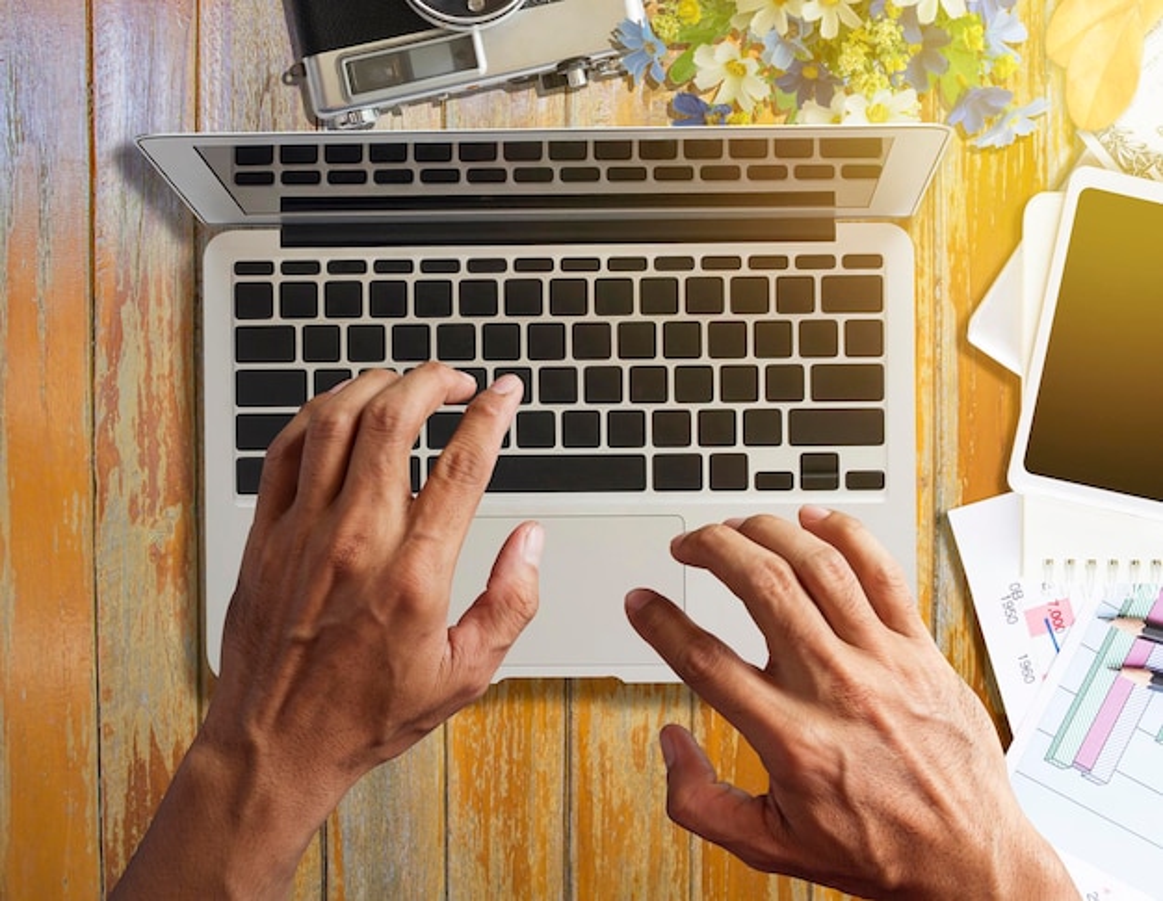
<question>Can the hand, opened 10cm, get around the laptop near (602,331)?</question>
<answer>No</answer>
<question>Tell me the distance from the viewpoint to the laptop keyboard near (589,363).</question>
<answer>61.8cm</answer>
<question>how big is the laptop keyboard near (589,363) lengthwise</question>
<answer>27.2cm</answer>
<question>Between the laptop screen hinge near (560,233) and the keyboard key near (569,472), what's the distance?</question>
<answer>10.2cm</answer>
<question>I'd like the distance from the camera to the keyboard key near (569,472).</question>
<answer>62.1cm</answer>
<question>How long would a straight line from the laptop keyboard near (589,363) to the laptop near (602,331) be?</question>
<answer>1.4cm</answer>
